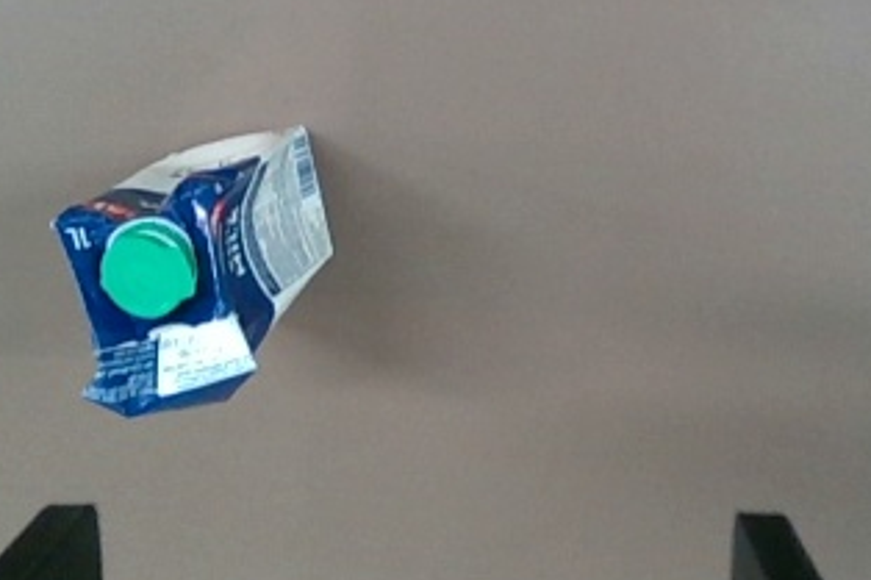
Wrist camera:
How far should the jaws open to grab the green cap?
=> 1.3 inches.
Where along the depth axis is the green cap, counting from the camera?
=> 14.7 inches.
